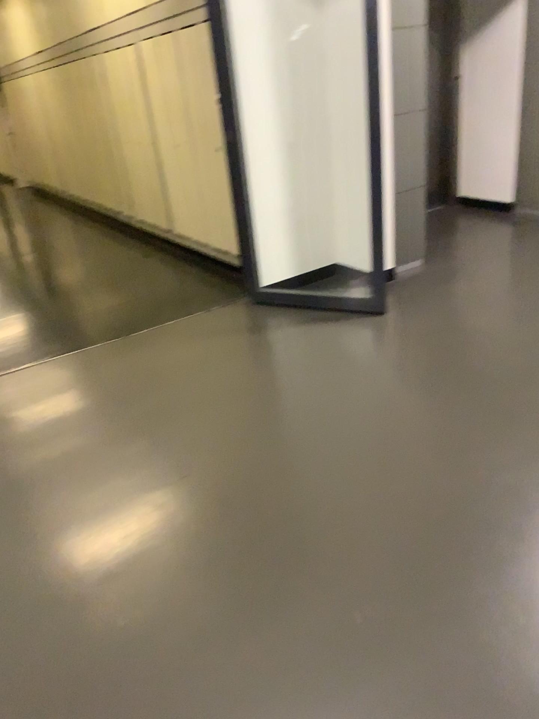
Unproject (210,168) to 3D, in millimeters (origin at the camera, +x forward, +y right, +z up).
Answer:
(4340, -422, 1338)

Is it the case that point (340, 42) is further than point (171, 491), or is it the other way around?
point (340, 42)

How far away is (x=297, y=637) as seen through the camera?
65.4 inches

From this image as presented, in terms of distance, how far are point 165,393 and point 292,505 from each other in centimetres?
115

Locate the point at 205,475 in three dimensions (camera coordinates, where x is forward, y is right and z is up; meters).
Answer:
(2.42, -0.26, -0.50)

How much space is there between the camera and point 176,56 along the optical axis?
14.0 ft

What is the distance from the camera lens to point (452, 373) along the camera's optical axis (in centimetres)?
289

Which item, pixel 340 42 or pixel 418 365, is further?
pixel 340 42

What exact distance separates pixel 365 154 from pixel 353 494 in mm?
2578

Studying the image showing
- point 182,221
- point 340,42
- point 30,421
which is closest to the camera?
point 30,421

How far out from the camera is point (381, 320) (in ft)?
11.8

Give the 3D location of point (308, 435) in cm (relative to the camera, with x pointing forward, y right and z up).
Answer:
(259, 18, -36)

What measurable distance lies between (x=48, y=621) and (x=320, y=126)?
3.33m

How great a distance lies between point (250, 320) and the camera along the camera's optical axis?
3.85 metres

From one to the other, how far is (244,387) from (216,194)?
191 centimetres

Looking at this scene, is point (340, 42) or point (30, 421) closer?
point (30, 421)

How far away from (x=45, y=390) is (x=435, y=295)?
246 cm

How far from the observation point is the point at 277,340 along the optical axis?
3516 mm

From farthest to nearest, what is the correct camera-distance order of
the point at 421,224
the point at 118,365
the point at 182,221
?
the point at 182,221 → the point at 421,224 → the point at 118,365

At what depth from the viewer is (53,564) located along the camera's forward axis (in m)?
2.03

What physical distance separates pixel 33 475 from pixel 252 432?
3.13 feet

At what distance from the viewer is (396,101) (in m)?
3.31

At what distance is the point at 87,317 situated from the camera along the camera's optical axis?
4223 millimetres
